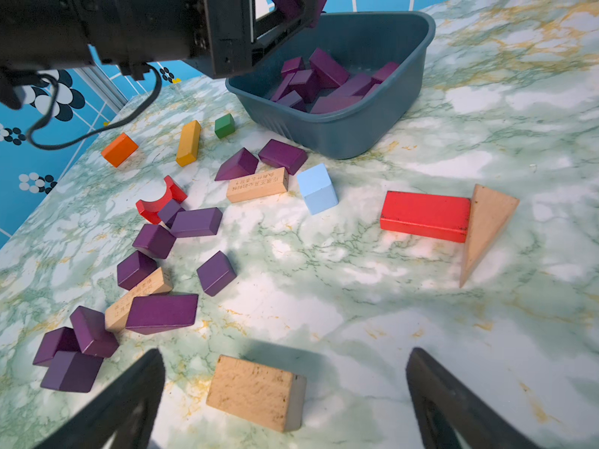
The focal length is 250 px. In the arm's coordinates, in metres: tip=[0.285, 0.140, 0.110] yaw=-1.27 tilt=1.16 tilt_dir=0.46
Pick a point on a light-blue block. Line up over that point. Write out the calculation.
Light-blue block: pixel (318, 192)
Spot straight below the gripper: (332, 393)
Gap right in the image ≈ 0.010 m (measured parallel to the ground, though from here the point appears left of the landing spot)
Gap up in the image ≈ 0.144 m
Image right, in the arm's axes = (cos(yaw), sin(yaw)) = (cos(-1.27), sin(-1.27)) = (0.296, -0.955)
Image up, in the arm's axes = (-sin(yaw), cos(yaw)) = (0.955, 0.296)
Move = gap right × image right + gap up × image up = 0.010 × (0.296, -0.955) + 0.144 × (0.955, 0.296) = (0.140, 0.033) m
New position = tip + move = (0.285, 0.140) + (0.140, 0.033) = (0.425, 0.173) m
Distance to move = √(0.140² + 0.033²) = 0.144 m
Lined up before moving (within 0.02 m)? 0.144 ≥ 0.02, so no
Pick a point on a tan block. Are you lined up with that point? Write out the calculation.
Tan block: pixel (258, 391)
Spot straight below the gripper: (332, 393)
Gap right in the image ≈ -0.042 m
Gap up in the image ≈ -0.001 m
Image right, in the arm's axes = (cos(yaw), sin(yaw)) = (cos(-1.27), sin(-1.27)) = (0.296, -0.955)
Image up, in the arm's axes = (-sin(yaw), cos(yaw)) = (0.955, 0.296)
Move = gap right × image right + gap up × image up = -0.042 × (0.296, -0.955) + (-0.001) × (0.955, 0.296) = (-0.013, 0.040) m
New position = tip + move = (0.285, 0.140) + (-0.013, 0.040) = (0.272, 0.180) m
Distance to move = √((-0.013)² + 0.040²) = 0.042 m
Lined up (within 0.02 m)? 0.042 ≥ 0.02, so no
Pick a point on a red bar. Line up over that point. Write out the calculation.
Red bar: pixel (420, 214)
Spot straight below the gripper: (332, 393)
Gap right in the image ≈ 0.086 m
Gap up in the image ≈ 0.107 m
Image right, in the arm's axes = (cos(yaw), sin(yaw)) = (cos(-1.27), sin(-1.27)) = (0.296, -0.955)
Image up, in the arm's axes = (-sin(yaw), cos(yaw)) = (0.955, 0.296)
Move = gap right × image right + gap up × image up = 0.086 × (0.296, -0.955) + 0.107 × (0.955, 0.296) = (0.128, -0.050) m
New position = tip + move = (0.285, 0.140) + (0.128, -0.050) = (0.413, 0.090) m
Distance to move = √(0.128² + (-0.050)²) = 0.137 m
Lined up before moving (within 0.02 m)? 0.137 ≥ 0.02, so no
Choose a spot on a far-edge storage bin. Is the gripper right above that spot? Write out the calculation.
Far-edge storage bin: pixel (365, 39)
Spot straight below the gripper: (332, 393)
Gap right in the image ≈ 0.093 m
Gap up in the image ≈ 0.334 m
Image right, in the arm's axes = (cos(yaw), sin(yaw)) = (cos(-1.27), sin(-1.27)) = (0.296, -0.955)
Image up, in the arm's axes = (-sin(yaw), cos(yaw)) = (0.955, 0.296)
Move = gap right × image right + gap up × image up = 0.093 × (0.296, -0.955) + 0.334 × (0.955, 0.296) = (0.346, 0.010) m
New position = tip + move = (0.285, 0.140) + (0.346, 0.010) = (0.631, 0.150) m
Distance to move = √(0.346² + 0.010²) = 0.346 m
Lined up (within 0.02 m)? 0.346 ≥ 0.02, so no
